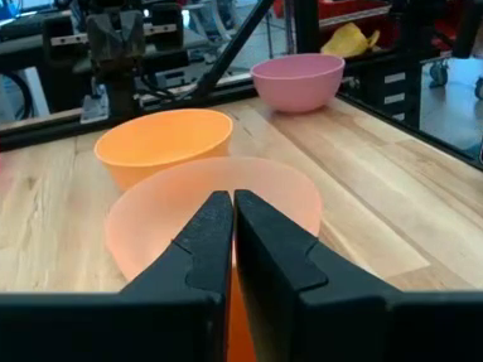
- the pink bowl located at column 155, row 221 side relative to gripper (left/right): left
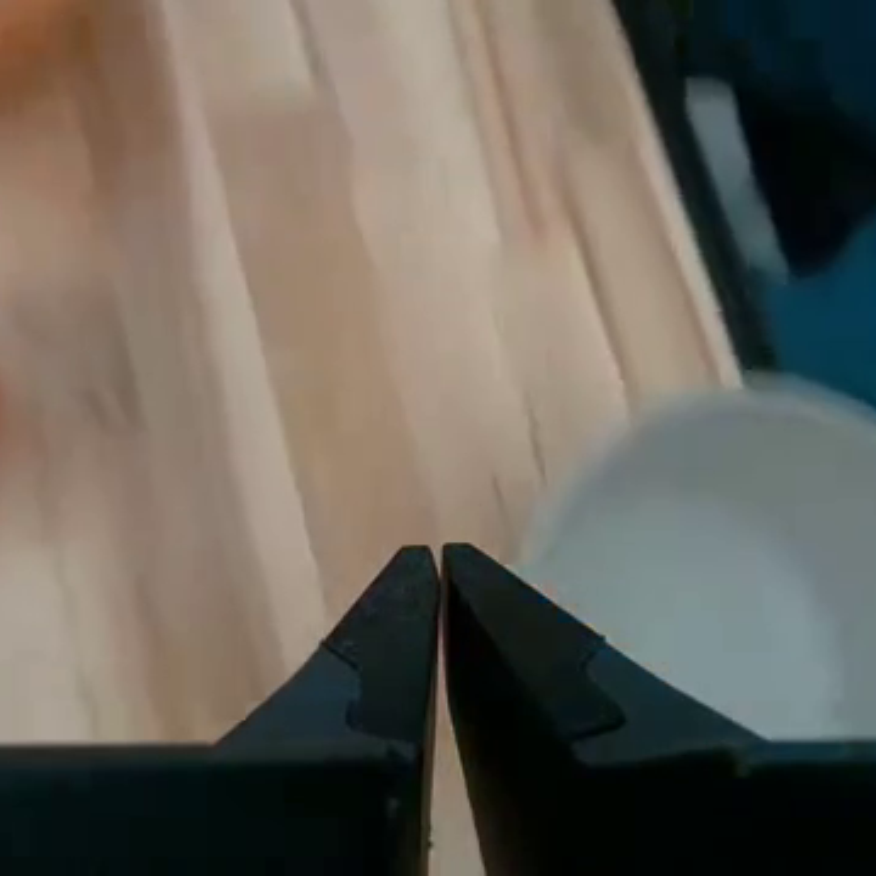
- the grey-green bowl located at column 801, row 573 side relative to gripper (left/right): right
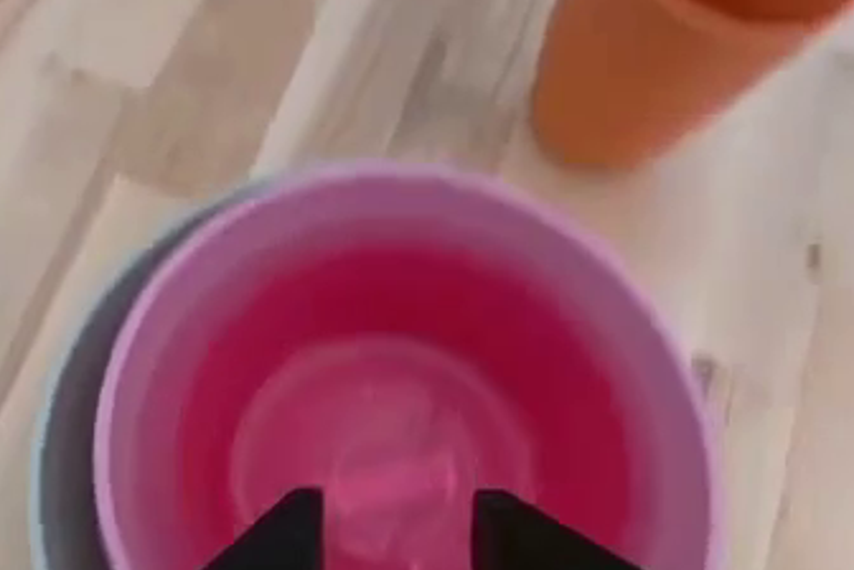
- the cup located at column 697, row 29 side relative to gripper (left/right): right
